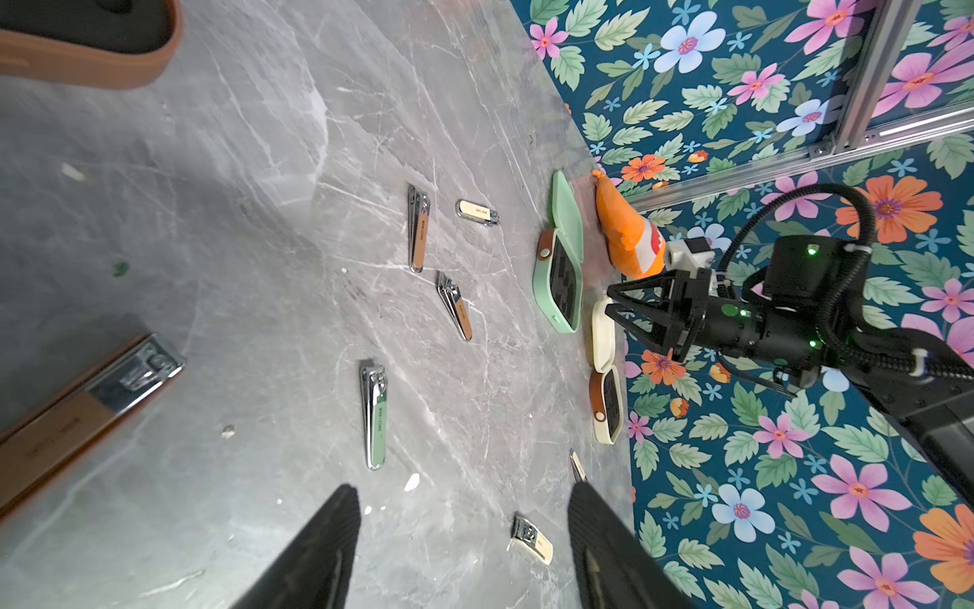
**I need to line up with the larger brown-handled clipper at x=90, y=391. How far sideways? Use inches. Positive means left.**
+4.7

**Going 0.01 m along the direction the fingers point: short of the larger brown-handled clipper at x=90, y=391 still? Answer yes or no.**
yes

